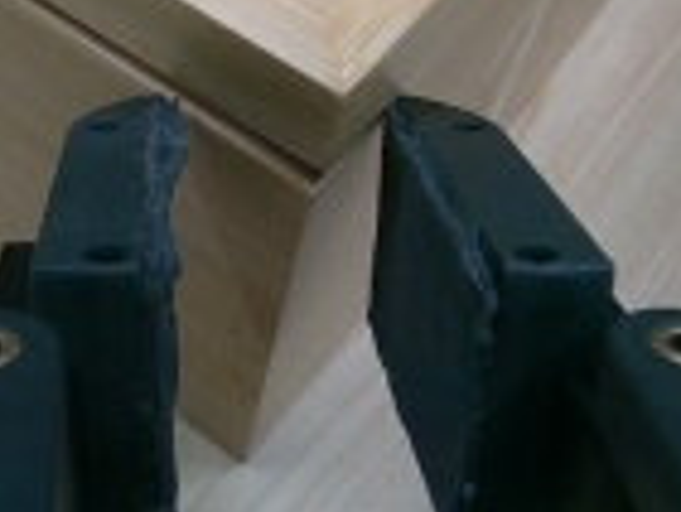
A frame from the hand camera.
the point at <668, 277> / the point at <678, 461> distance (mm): 130
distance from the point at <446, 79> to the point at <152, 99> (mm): 35
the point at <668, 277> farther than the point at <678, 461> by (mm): 125
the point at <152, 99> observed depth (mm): 93
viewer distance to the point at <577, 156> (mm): 200
